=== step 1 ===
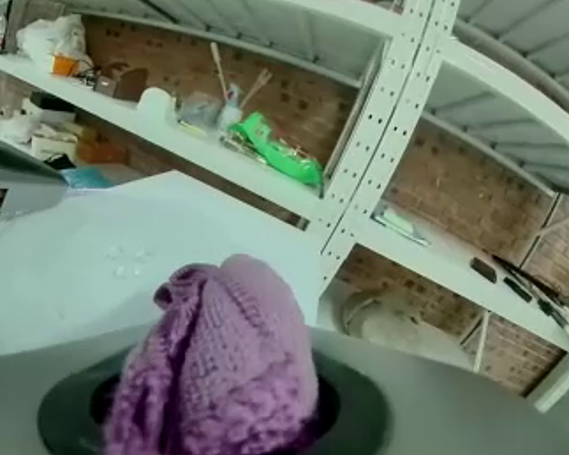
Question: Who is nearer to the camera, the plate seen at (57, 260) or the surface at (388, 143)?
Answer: the plate seen at (57, 260)

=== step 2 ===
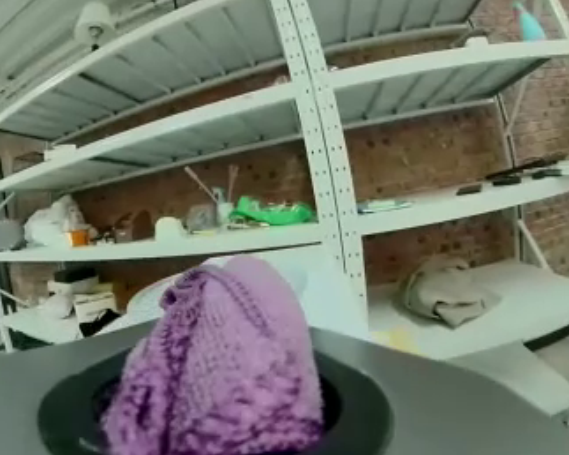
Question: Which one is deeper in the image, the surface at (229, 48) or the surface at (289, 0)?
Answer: I think the surface at (229, 48).

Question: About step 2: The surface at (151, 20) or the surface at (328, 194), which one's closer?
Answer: The surface at (328, 194), by the look of it.

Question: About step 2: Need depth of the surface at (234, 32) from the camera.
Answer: Looks like 37.0 inches.

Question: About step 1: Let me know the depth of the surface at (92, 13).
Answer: Depth: 39.2 inches.

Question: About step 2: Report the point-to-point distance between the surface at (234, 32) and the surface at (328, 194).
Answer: About 32.3 inches apart.

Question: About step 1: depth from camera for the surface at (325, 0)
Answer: 17.6 inches.

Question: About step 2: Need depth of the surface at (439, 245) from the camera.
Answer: I'd say 54.7 inches.

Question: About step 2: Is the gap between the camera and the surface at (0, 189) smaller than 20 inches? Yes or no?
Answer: no

